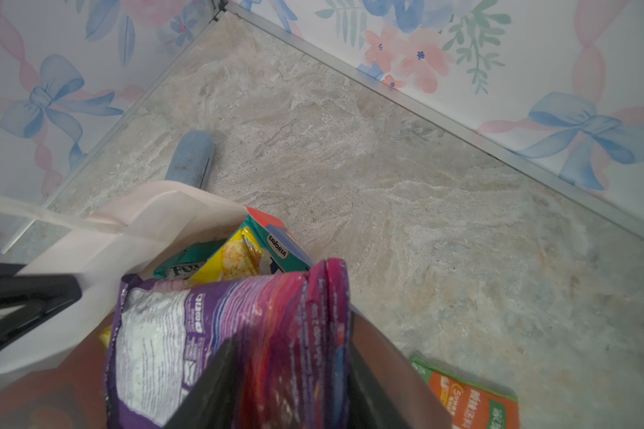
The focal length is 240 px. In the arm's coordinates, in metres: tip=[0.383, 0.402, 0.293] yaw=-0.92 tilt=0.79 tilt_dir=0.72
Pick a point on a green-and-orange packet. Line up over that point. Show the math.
Green-and-orange packet: at (478, 408)
Where the gripper would land: (285, 351)
Offset right in the picture: about 0.216 m
Offset up in the picture: about -0.101 m
Picture right, in the arm's axes = (cos(yaw), sin(yaw)) = (cos(-0.92), sin(-0.92)) = (0.606, -0.796)
Picture up, in the arm's axes = (-sin(yaw), cos(yaw)) = (0.796, 0.606)
Move = offset right * picture right + offset up * picture up = 0.216 * (0.606, -0.796) + (-0.101) * (0.796, 0.606) = (0.050, -0.233) m
Goal = tip + move = (0.383, 0.402) + (0.050, -0.233) = (0.433, 0.169) m
Distance to move = sqrt(0.050^2 + (-0.233)^2) = 0.238 m
Lined up before the move (within 0.02 m)? 0.238 >= 0.02, so no
